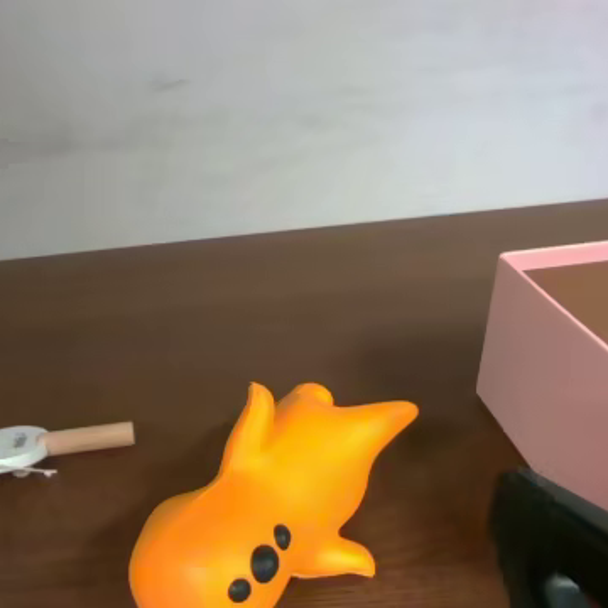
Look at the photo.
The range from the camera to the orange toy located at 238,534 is twenty-one centimetres.
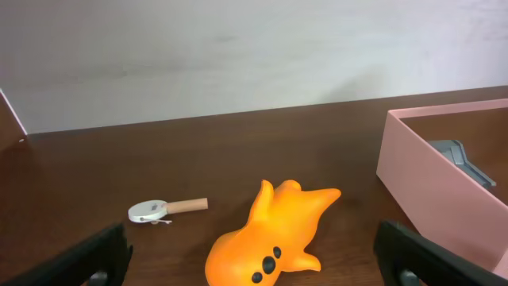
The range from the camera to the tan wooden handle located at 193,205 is thirty-four centimetres.
